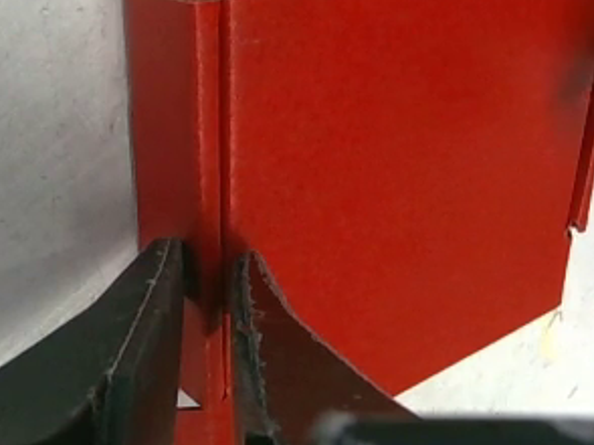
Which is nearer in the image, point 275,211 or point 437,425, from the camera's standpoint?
point 437,425

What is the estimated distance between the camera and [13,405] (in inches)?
2.92

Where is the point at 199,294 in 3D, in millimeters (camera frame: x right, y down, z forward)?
(-19, 14, 153)

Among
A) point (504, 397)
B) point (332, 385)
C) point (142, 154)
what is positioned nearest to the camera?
point (332, 385)

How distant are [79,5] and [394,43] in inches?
2.44

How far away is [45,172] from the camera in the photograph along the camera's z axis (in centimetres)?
14.4

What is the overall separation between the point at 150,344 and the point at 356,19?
77 millimetres

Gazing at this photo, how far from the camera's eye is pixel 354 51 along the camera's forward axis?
152 millimetres

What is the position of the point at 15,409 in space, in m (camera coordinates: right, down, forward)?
(-0.026, 0.017, 0.073)

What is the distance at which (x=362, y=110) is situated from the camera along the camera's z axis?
15.9 centimetres

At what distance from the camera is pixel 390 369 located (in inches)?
7.80

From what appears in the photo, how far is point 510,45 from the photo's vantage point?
183mm

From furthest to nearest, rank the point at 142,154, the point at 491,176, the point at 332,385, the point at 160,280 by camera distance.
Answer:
the point at 491,176, the point at 142,154, the point at 160,280, the point at 332,385

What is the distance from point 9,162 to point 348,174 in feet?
0.219

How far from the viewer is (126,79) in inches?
5.83

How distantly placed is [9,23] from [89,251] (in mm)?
48

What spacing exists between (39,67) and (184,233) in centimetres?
4.1

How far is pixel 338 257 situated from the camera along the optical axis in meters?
0.170

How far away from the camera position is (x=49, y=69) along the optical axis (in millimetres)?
137

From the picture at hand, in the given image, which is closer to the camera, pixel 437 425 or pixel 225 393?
pixel 437 425

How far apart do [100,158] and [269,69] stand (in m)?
0.037

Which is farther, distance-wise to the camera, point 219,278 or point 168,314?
point 219,278

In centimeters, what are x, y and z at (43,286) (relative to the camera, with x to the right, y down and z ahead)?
(-5.0, 1.2, 15.2)
